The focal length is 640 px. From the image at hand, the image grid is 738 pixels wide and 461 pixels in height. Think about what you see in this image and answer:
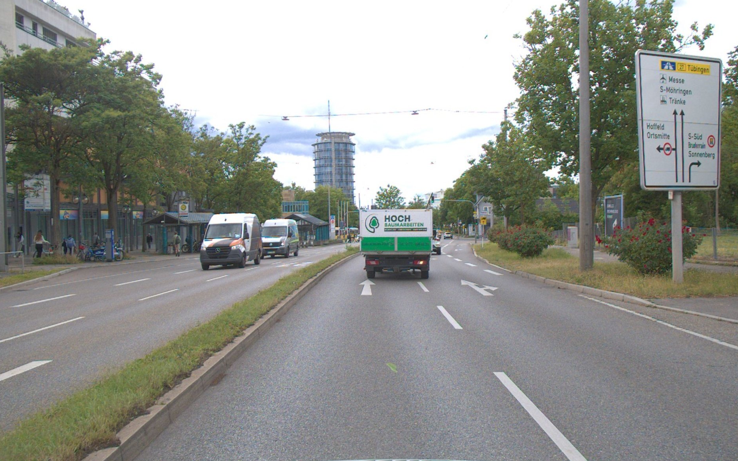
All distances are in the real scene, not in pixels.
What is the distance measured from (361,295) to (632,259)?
7.42m

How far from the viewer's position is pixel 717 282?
1361 centimetres

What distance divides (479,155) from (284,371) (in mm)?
44591

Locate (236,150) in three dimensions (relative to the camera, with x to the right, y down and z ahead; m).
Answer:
(-16.19, -9.30, 78.01)

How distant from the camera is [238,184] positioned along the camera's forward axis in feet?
241

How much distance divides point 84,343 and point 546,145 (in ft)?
52.9

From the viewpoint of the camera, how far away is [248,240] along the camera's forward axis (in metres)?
31.2

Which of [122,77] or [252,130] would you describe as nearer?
[122,77]

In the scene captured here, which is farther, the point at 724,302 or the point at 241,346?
the point at 724,302

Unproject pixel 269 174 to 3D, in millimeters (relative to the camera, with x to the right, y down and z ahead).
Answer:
(-11378, -6092, 73153)

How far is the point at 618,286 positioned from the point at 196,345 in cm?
1090

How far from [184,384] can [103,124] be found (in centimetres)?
3061

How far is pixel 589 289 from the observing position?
49.7 feet

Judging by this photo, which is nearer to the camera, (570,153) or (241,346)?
(241,346)

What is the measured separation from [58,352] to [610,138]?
17151mm

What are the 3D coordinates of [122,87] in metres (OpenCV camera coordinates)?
(-13.94, -7.68, 36.05)

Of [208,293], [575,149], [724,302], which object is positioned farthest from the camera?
[575,149]

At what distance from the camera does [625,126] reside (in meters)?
19.8

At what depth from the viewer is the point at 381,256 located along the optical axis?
19104 millimetres

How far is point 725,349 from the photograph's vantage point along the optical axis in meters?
8.26

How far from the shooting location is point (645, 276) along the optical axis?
17.0 metres

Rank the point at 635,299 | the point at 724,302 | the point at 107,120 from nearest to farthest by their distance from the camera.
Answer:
1. the point at 724,302
2. the point at 635,299
3. the point at 107,120

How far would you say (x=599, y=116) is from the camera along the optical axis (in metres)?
21.3
